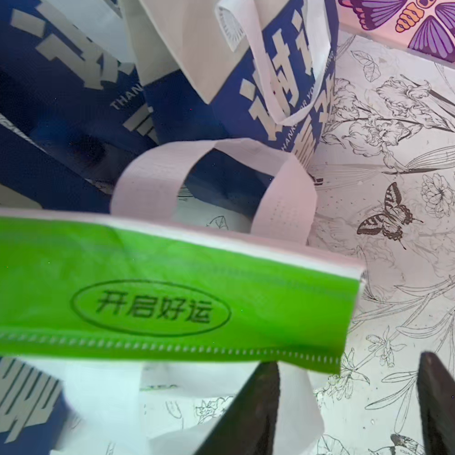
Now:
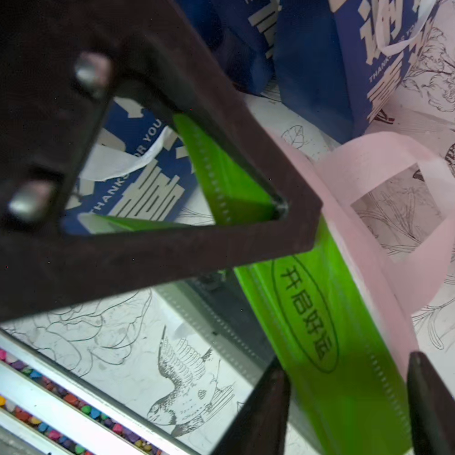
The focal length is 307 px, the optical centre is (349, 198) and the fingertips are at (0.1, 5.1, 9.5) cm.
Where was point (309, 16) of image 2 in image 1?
[187, 110]
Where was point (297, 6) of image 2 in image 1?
[169, 103]
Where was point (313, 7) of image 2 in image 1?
[187, 101]
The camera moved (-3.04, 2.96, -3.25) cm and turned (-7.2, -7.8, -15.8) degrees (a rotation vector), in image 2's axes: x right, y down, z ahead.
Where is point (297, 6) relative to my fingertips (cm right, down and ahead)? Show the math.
In image 1: (169, 103)
Lens distortion: small
With the camera's turn undone = (169, 103) rotated by (7.2, 7.8, 15.8) degrees = (249, 26)
Shift in x = 249 − 297 = -48 px
Pixels from centre = 249 − 349 = -100 px
Depth = (focal length × move right − pixels from centre × move ahead) ÷ shift = (307 × (-3.04) − (-100) × (-3.25)) ÷ (-48) = (-933.28 − 325) ÷ (-48) = -1258.28 ÷ (-48) = 26.2 cm
Right of the camera ≈ -4.4 cm
Down from the camera ≈ -15.3 cm
From the fingertips = (right, down, depth) − fingertips = (-4.4, -15.3, 26.2) − (0.1, 5.1, 9.5) = (-4.5, -20.4, 16.7) cm
Between the fingers? no
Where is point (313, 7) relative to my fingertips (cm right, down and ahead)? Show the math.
In image 1: (187, 101)
Lens distortion: small
With the camera's turn undone = (187, 101) rotated by (7.2, 7.8, 15.8) degrees = (266, 28)
Shift in x = 266 − 313 = -47 px
Pixels from centre = 266 − 349 = -83 px
Depth = (focal length × move right − pixels from centre × move ahead) ÷ shift = (307 × (-3.04) − (-83) × (-3.25)) ÷ (-47) = (-933.28 − 269.75) ÷ (-47) = -1203.03 ÷ (-47) = 25.6 cm
Right of the camera ≈ -3.0 cm
Down from the camera ≈ -14.9 cm
From the fingertips = (right, down, depth) − fingertips = (-3.0, -14.9, 25.6) − (0.1, 5.1, 9.5) = (-3.1, -20.0, 16.1) cm
Between the fingers? no
